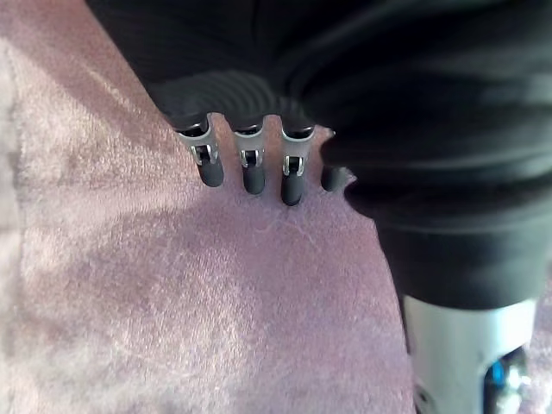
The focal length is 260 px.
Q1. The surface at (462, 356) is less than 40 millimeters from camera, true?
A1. no

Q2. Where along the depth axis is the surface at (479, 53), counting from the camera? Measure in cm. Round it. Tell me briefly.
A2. The estimated depth of the surface at (479, 53) from the camera is 4 centimeters.

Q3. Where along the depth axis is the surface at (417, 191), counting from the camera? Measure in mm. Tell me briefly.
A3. From where the picture was taken, the surface at (417, 191) is about 50 millimeters away.

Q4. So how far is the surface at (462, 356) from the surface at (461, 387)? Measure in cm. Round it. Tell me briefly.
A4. The 3D distance between the surface at (462, 356) and the surface at (461, 387) comes to 1 centimeter.

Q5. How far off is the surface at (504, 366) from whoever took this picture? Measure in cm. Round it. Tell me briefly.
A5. The distance from the camera to the surface at (504, 366) is 5 centimeters.

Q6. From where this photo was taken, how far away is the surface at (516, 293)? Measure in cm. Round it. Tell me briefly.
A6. In camera coordinates, the surface at (516, 293) has a depth of 5 centimeters.

